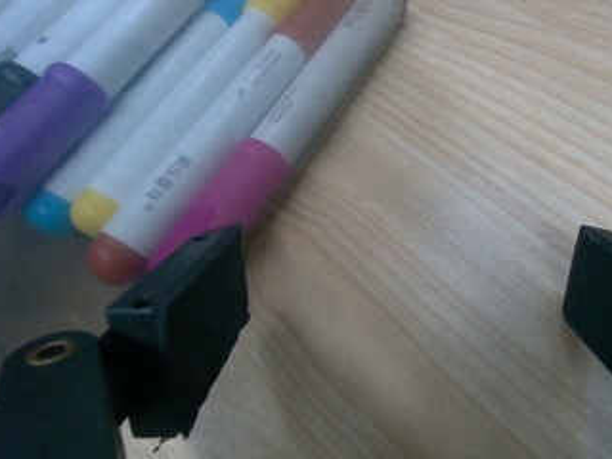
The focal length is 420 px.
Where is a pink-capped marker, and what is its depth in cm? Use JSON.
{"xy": [238, 197], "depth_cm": 10.2}
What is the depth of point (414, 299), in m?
0.110
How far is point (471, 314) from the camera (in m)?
0.107
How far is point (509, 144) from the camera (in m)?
0.131
